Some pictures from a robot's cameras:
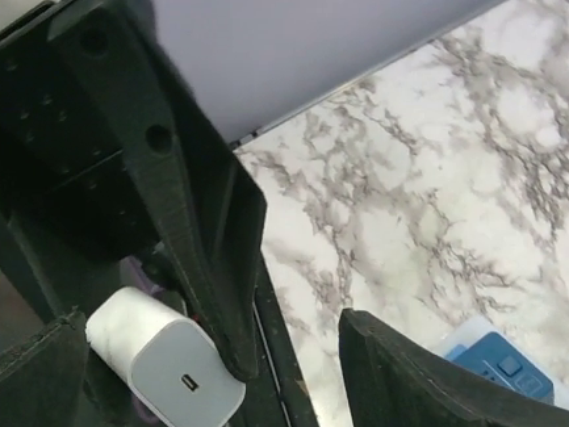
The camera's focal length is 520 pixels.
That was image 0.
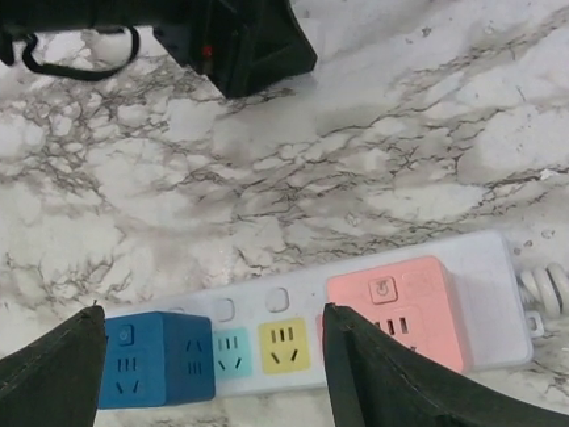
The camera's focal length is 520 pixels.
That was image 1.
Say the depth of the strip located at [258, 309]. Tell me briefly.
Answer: Around 35.4 cm.
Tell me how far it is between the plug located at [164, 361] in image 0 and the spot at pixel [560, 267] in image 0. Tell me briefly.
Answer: Best guess: 47.1 cm.
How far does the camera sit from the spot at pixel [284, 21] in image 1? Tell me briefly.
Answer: Close to 33.4 cm.
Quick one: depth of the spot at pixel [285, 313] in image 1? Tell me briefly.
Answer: The depth is 34.6 cm.
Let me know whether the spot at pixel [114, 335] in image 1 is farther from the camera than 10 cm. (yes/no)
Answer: Yes.
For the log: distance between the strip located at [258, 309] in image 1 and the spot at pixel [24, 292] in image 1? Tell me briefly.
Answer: approx 27.8 cm
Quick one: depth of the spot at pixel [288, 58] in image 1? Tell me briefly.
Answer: The camera is 35.6 cm from the spot at pixel [288, 58] in image 1.
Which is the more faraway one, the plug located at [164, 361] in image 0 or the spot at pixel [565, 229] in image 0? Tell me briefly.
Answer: I'd go with the spot at pixel [565, 229] in image 0.
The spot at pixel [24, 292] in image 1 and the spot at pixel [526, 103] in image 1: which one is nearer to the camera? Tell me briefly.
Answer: That's the spot at pixel [526, 103] in image 1.
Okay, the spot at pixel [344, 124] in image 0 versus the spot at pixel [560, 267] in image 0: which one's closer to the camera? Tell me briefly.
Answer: the spot at pixel [560, 267] in image 0
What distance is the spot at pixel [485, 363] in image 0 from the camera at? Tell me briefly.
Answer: I'd say 39.5 cm.
